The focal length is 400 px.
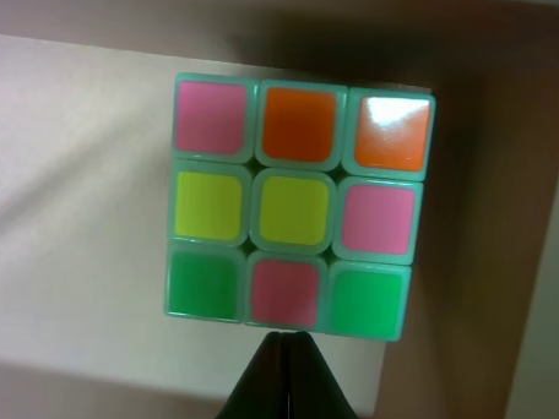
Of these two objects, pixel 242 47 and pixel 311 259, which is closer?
pixel 311 259

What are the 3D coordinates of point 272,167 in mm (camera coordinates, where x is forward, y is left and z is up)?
(85, 1, 9)

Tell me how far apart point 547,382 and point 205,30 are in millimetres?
105

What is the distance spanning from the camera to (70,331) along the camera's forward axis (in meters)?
0.155

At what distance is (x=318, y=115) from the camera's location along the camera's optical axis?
0.083 metres

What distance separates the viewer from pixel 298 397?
6.3 cm

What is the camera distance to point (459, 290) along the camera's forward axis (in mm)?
99

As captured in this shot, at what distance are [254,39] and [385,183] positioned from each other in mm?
55

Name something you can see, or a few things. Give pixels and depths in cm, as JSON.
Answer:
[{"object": "puzzle cube", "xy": [298, 205], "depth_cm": 8.6}]

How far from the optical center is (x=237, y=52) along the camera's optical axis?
0.122 meters

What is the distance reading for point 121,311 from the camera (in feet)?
0.502

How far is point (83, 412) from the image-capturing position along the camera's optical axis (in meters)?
0.160

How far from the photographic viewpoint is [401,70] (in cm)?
11.6

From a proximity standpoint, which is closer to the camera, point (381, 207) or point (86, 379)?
point (381, 207)

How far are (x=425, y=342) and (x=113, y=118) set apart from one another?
128 mm

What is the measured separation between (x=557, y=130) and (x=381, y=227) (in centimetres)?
3.6

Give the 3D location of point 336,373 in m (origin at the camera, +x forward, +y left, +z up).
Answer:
(0.152, -0.022, -0.063)

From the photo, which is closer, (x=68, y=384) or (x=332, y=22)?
(x=332, y=22)
